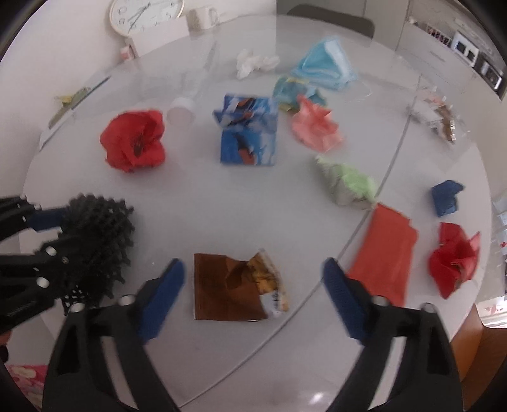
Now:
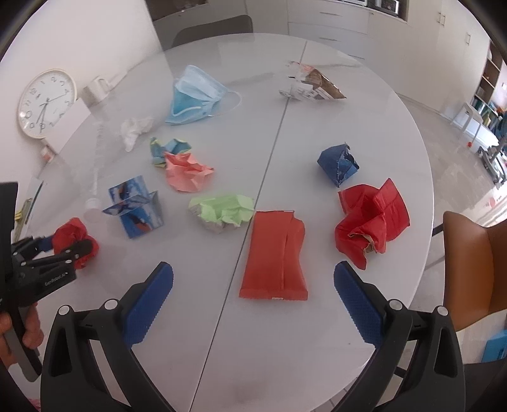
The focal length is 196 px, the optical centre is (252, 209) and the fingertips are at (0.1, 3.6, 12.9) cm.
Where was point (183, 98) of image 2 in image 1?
[322, 59]
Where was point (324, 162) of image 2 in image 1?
[442, 190]
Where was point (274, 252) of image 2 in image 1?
[390, 250]
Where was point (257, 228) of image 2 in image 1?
[377, 219]
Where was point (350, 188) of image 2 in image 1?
[450, 224]
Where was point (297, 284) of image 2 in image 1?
[401, 290]
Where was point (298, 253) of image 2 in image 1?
[408, 261]
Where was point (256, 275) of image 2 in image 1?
[369, 265]
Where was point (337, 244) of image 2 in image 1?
[431, 267]
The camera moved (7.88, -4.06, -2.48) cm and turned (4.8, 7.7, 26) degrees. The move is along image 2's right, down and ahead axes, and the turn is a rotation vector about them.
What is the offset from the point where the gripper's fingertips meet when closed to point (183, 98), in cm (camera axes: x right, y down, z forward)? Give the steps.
Same point in image 1: (322, 59)
Lens distortion: too large to triangulate
Depth: about 25.1 cm
Right of the camera: about -10.6 cm
Down from the camera: about -16.9 cm
From the fingertips = (right, down, depth) - fingertips = (-10.6, -16.9, 25.1) - (0.1, 3.6, 12.9) = (-10.7, -20.5, 12.2) cm
Between the fingers? no
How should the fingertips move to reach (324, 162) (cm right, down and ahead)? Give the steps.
Same point in image 1: (442, 190)
Lens distortion: too large to triangulate
Depth: about 18.1 cm
Right of the camera: about 7.1 cm
Down from the camera: about -4.6 cm
From the fingertips = (right, down, depth) - fingertips = (7.1, -4.6, 18.1) - (0.1, 3.6, 12.9) = (7.0, -8.2, 5.2) cm
Between the fingers? no
